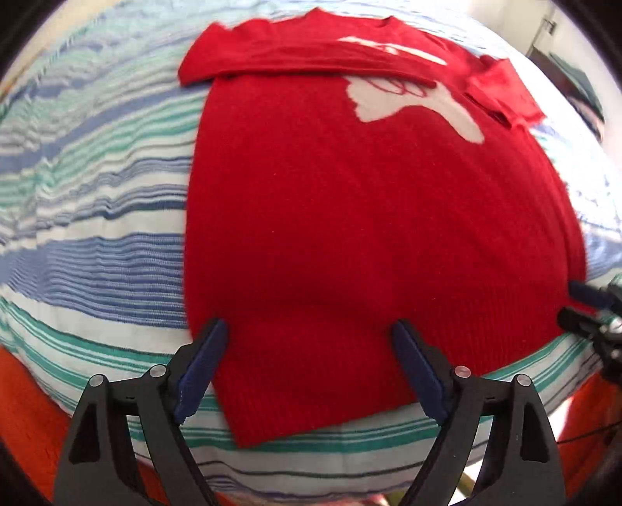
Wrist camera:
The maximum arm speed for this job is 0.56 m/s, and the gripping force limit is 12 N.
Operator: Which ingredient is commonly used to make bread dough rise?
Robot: Yeast
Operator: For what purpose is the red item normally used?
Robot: Keeping the upper body warm
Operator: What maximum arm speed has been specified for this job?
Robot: The specified maximum arm speed is 0.56 m/s.
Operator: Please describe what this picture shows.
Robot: A red knit garment with a pale design lies partly folded on a surface covered in blue, green and white striped fabric, with dark gripper fingers visible along the lower and right edges.
Operator: How far do you reckon the spot at x=436, y=301 is from the red knit sweater @ x=350, y=217?
Robot: approx. 62 millimeters
Operator: Need to know how much deeper the spot at x=353, y=97 is than the spot at x=215, y=289.
Robot: approx. 49 millimeters
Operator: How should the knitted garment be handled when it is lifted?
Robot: It should be grasped gently and supported evenly so that the knit does not stretch or snag.
